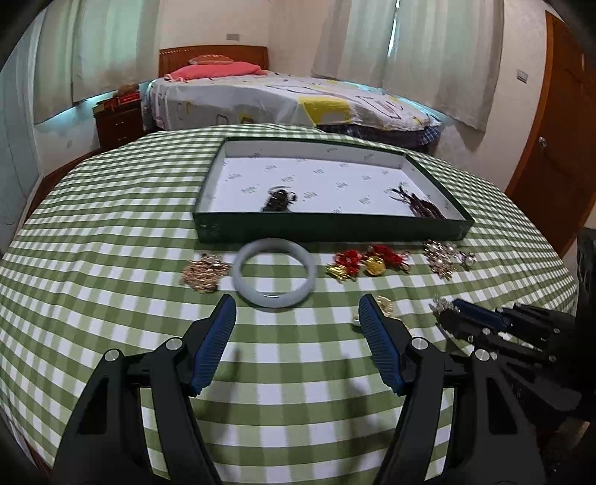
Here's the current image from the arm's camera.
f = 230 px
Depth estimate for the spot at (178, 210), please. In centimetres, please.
approx. 23.7 cm

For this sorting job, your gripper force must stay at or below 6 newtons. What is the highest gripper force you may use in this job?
The highest gripper force I may use is 6 newtons.

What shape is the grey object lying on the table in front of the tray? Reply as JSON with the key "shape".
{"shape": "ring"}

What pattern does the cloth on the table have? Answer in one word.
Checked

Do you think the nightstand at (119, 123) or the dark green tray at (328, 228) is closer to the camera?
the dark green tray

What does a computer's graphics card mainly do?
It renders images for display.

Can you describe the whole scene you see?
I see a table with a cloth over it, holding a shallow dark green tray, a grey ring and several small decorative bunches. Black gripper parts with blue pads reach in from the bottom of the view. Behind the table is a bedroom with a bed, pale curtains and a wooden door.

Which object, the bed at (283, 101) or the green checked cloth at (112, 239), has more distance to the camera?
the bed

